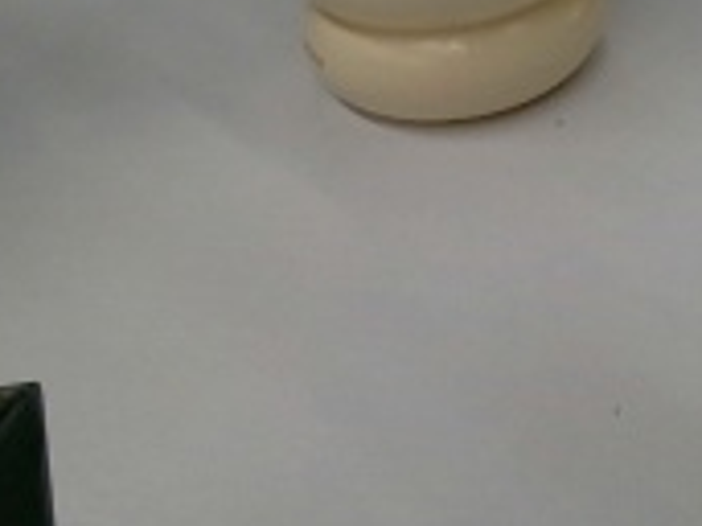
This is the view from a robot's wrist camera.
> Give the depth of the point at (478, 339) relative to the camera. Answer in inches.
8.9 in.
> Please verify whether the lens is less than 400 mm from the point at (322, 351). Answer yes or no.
yes
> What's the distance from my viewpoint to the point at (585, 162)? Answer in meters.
Somewhere near 0.270 m.
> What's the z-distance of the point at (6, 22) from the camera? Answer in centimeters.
It's about 42.1 cm away.
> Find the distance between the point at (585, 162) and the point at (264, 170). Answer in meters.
About 0.103 m apart.
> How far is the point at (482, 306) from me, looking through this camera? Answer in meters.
Maybe 0.235 m.
